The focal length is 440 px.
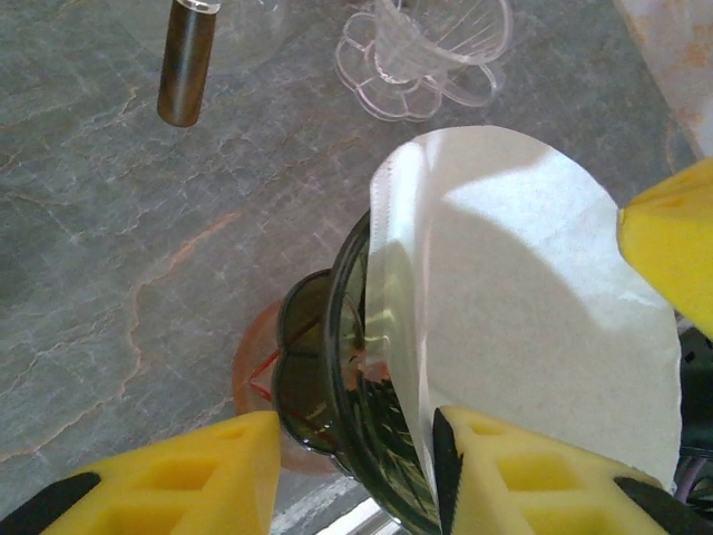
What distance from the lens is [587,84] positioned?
460 mm

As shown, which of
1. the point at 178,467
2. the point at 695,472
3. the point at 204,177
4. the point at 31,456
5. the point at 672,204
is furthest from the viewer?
the point at 695,472

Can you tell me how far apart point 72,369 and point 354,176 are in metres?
0.208

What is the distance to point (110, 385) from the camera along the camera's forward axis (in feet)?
0.735

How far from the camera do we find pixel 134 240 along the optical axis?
0.808 ft

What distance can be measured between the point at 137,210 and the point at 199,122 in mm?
71

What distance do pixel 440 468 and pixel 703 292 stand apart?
0.241ft

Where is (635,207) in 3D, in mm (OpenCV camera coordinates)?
(76, -16, 116)

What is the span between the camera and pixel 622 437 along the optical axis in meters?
0.111

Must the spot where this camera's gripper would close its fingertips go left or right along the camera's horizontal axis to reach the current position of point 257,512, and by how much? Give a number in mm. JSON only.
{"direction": "left", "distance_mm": 17}

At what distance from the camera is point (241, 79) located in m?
0.299

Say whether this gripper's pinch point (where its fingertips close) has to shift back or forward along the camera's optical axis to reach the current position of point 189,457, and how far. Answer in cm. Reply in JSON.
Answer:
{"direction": "back", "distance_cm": 2.2}

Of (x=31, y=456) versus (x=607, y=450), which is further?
(x=31, y=456)

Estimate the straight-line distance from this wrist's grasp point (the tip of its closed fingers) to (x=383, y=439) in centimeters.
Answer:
1.6

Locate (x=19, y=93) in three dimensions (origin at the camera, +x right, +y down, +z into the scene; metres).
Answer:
(-0.185, -0.098, 0.242)

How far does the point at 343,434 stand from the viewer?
0.328 ft

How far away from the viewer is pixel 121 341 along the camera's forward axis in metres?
0.231

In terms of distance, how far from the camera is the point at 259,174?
28.6 cm

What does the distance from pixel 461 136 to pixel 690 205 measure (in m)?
0.056

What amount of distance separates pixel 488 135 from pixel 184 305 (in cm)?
19.7

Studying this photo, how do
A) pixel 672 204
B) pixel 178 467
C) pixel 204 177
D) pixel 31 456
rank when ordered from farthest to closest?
pixel 204 177 → pixel 31 456 → pixel 672 204 → pixel 178 467

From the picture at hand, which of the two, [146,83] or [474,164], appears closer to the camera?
[474,164]

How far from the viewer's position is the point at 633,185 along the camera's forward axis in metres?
0.446

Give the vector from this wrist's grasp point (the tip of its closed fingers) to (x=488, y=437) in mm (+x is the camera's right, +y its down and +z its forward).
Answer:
(23, -5, -18)

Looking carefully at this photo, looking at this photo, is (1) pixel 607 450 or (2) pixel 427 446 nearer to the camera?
(2) pixel 427 446

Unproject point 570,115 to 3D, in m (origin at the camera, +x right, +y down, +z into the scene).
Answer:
(0.220, -0.153, 0.435)

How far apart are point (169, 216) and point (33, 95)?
99 mm
